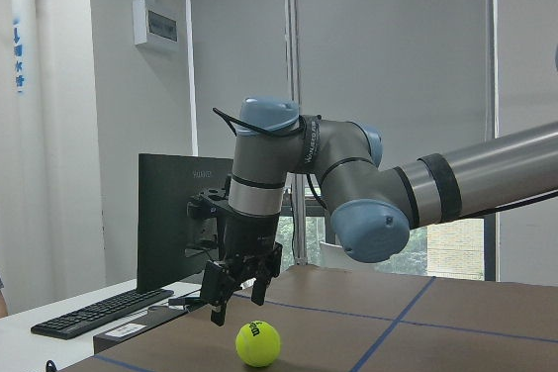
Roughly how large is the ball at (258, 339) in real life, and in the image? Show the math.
True size ≈ 6.5 cm
Edges: (258, 321), (258, 366)
Size in pixels = 366 - 321 = 45 px
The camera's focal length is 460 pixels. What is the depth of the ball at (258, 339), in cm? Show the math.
Distance = focal length × true size / size in pixels = 460 × 6.5 / 45 = 66.4 cm
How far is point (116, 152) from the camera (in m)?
2.394
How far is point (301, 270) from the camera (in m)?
1.334
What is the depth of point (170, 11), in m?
2.668
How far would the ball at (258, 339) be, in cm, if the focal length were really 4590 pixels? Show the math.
Distance = focal length × true size / size in pixels = 4590 × 6.5 / 45 = 663.0 cm
